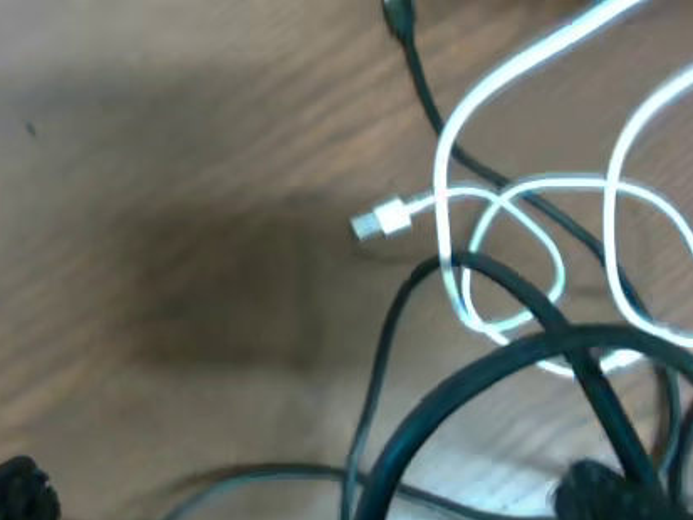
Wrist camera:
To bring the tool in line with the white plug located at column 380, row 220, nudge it right.
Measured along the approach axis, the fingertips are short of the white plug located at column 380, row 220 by 0.182 meters.
